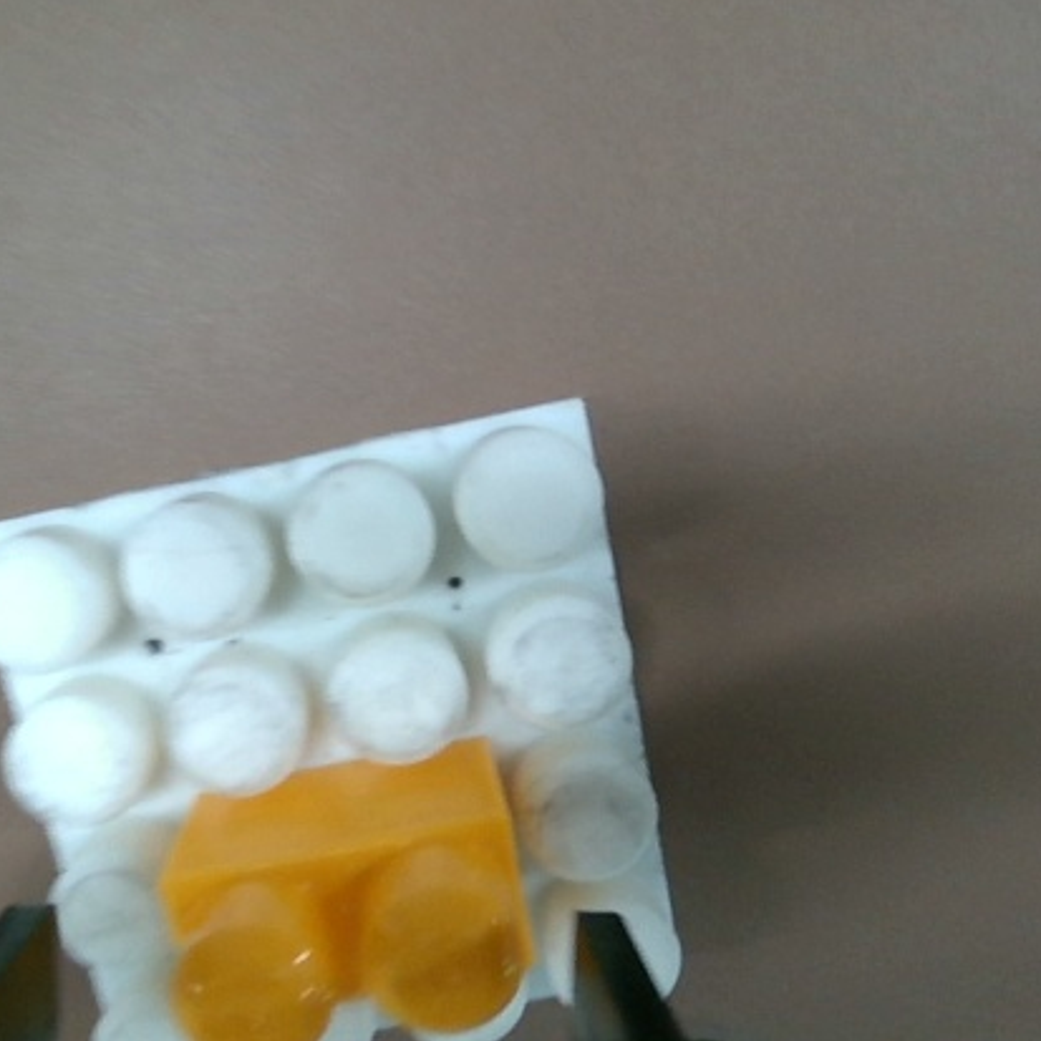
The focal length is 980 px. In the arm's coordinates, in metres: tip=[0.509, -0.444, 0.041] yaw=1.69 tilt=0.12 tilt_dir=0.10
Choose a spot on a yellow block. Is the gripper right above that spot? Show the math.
Yellow block: pixel (356, 880)
Going straight down, the gripper lands at: (317, 939)
Offset right in the image ≈ 0.007 m
Offset up in the image ≈ 0.008 m
Image right, in the arm's axes = (cos(yaw), sin(yaw)) = (cos(1.69), sin(1.69)) = (-0.119, 0.993)
Image up, in the arm's axes = (-sin(yaw), cos(yaw)) = (-0.993, -0.119)
Move = offset right · image right + offset up · image up = 0.007 · (-0.119, 0.993) + 0.008 · (-0.993, -0.119) = (-0.009, 0.006) m
New position = tip + move = (0.509, -0.444) + (-0.009, 0.006) = (0.500, -0.438) m
Distance to move = √((-0.009)² + 0.006²) = 0.011 m
Lined up (within 0.02 m)? 0.011 < 0.02, so yes
